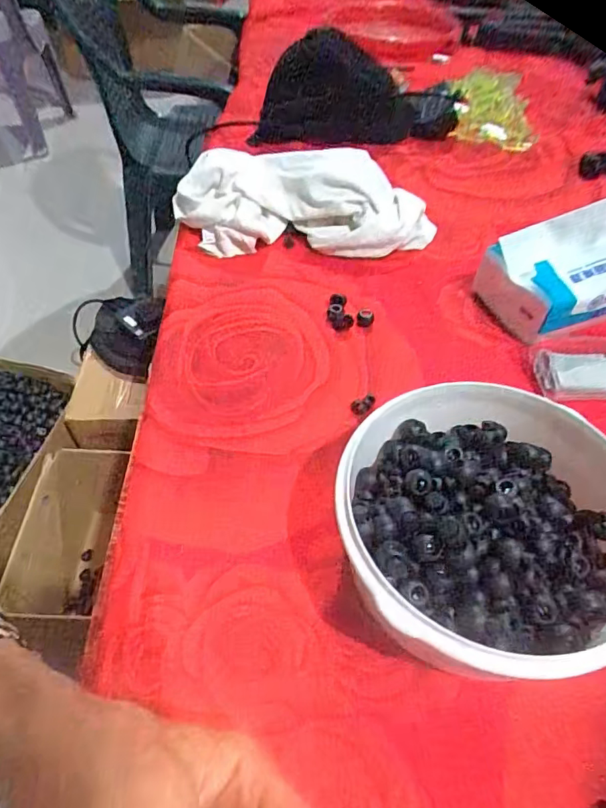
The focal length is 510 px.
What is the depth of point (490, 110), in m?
0.710
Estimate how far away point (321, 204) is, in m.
0.495
